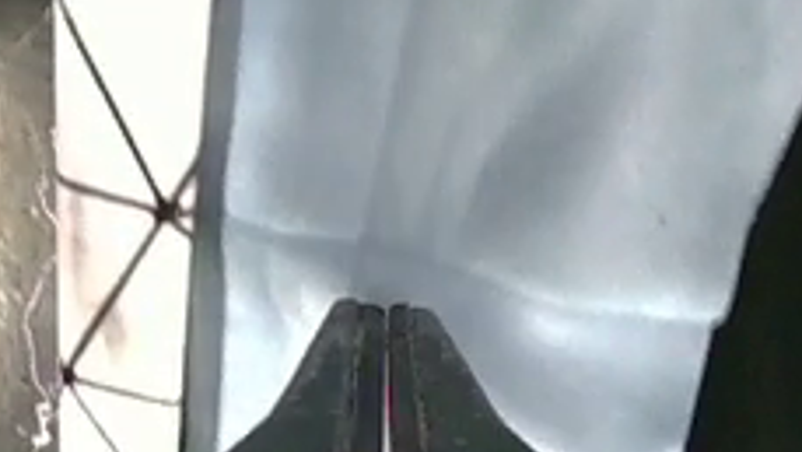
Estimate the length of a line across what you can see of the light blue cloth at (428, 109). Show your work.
Real size ~ 5.8 cm
Endpoints: (213, 75), (776, 166)
Apparent size = sqrt((776 - 213)**2 + (166 - 75)**2) = 570 px
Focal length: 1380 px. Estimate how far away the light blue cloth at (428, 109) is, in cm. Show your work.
Distance = focal length * real size / apparent size = 1380 * 5.8 / 570 = 14.0 cm
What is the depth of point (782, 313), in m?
0.14
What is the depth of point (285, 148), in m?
0.15
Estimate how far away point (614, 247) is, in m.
0.14
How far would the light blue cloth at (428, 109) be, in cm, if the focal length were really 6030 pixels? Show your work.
Distance = focal length * real size / apparent size = 6030 * 5.8 / 570 = 61.4 cm
